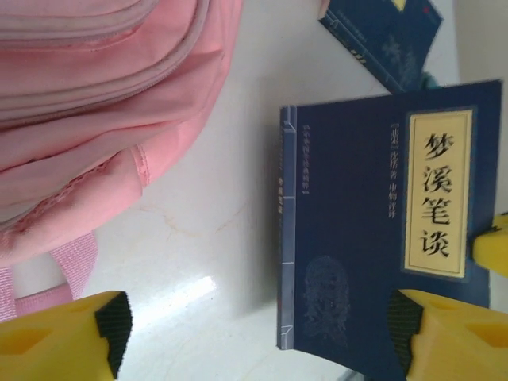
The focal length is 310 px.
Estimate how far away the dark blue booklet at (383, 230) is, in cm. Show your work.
Actual size ≈ 12.2 cm
Edge pixels: (280, 230), (484, 231)
Apparent size = √((484 − 280)² + (231 − 230)²) = 204 px
Depth = focal length × actual size / apparent size = 310 × 12.2 / 204 = 18.5 cm
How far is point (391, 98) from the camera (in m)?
0.18
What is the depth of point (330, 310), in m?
0.21
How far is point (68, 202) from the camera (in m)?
0.13
